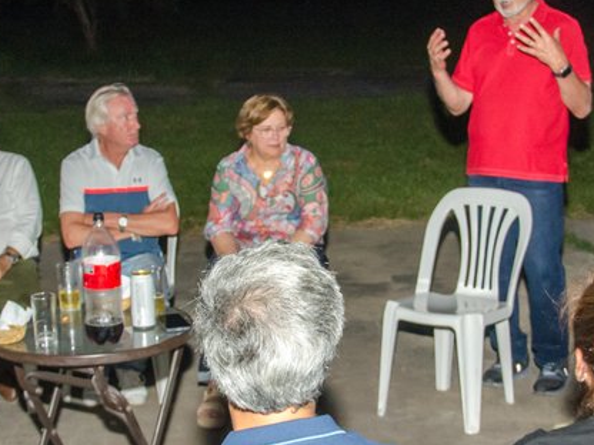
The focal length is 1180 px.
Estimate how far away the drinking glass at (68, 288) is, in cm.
393.0
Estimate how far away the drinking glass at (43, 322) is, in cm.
390.1
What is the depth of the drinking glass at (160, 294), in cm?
428.1
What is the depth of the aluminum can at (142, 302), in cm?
380.5
